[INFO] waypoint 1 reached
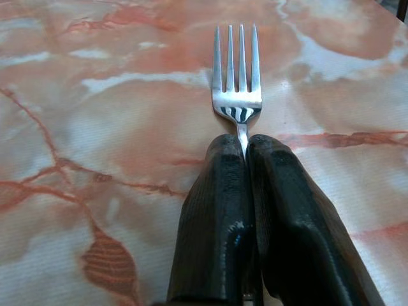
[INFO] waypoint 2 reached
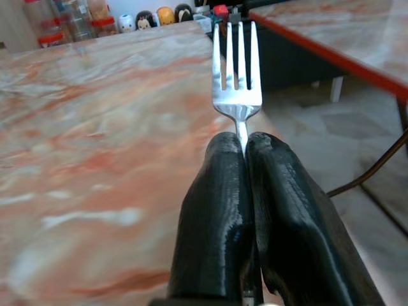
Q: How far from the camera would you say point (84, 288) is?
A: about 0.145 m
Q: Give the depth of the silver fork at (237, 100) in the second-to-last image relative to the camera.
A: about 0.128 m
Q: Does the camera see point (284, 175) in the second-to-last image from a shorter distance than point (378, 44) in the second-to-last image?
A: yes
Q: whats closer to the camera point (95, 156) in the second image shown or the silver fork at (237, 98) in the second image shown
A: the silver fork at (237, 98) in the second image shown
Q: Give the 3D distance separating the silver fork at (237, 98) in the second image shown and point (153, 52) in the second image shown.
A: about 0.459 m
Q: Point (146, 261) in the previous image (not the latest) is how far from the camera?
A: about 0.085 m
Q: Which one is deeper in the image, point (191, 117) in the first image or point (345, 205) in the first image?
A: point (191, 117) in the first image
